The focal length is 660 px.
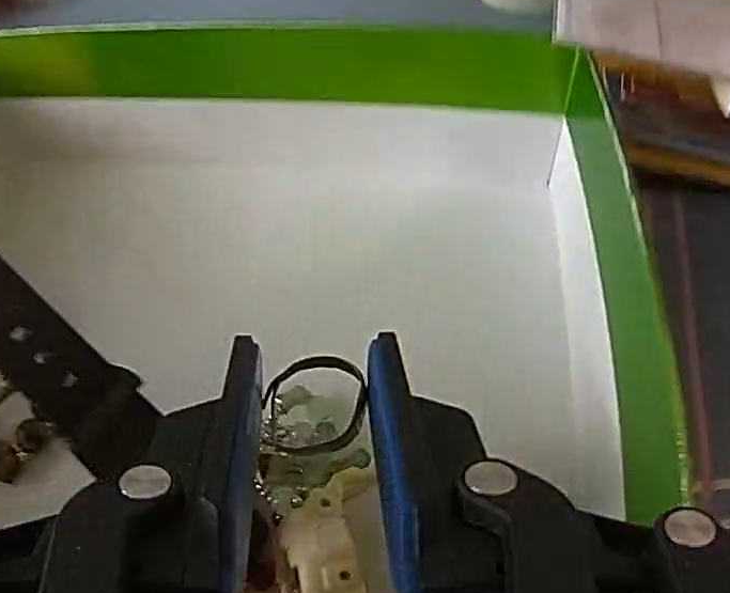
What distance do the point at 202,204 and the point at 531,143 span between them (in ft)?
0.43

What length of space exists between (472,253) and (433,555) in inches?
6.89

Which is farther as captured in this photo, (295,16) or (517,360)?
(295,16)

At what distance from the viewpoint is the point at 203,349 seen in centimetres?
21.8

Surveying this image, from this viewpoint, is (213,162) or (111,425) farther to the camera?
(213,162)

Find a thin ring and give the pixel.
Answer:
[319, 383]

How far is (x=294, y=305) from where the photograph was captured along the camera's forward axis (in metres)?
0.23

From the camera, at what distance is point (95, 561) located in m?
0.06

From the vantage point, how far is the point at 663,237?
234mm

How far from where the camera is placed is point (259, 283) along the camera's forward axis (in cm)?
23.4

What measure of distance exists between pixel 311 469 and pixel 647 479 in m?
0.09

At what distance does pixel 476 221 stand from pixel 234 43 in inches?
4.41

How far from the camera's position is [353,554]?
141 millimetres

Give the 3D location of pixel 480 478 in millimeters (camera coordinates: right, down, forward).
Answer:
(15, 24, 83)

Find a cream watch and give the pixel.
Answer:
[329, 575]

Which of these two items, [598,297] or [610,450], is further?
[598,297]

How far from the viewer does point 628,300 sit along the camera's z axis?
0.529 feet

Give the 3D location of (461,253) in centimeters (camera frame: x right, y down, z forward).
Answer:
(3.5, -1.5, 24.1)

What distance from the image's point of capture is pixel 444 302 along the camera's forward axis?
22.9 centimetres
